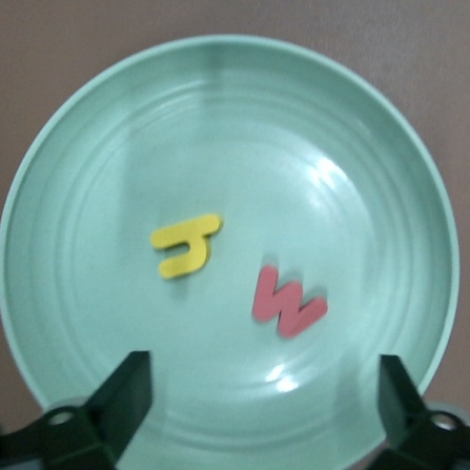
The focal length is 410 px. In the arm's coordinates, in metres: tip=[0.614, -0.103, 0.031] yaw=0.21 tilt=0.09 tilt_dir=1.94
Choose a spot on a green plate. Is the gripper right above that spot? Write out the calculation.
Green plate: pixel (257, 133)
Going straight down, the gripper lands at: (271, 351)
Offset right in the image ≈ -0.004 m
Offset up in the image ≈ 0.105 m
Image right, in the arm's axes = (cos(yaw), sin(yaw)) = (cos(0.21), sin(0.21)) = (0.978, 0.208)
Image up, in the arm's axes = (-sin(yaw), cos(yaw)) = (-0.208, 0.978)
Move = offset right × image right + offset up × image up = -0.004 × (0.978, 0.208) + 0.105 × (-0.208, 0.978) = (-0.026, 0.102) m
Target = tip + move = (0.614, -0.103) + (-0.026, 0.102) = (0.588, -0.001) m
Length of the move = √((-0.026)² + 0.102²) = 0.105 m
Lined up (within 0.02 m)? 0.105 ≥ 0.02, so no
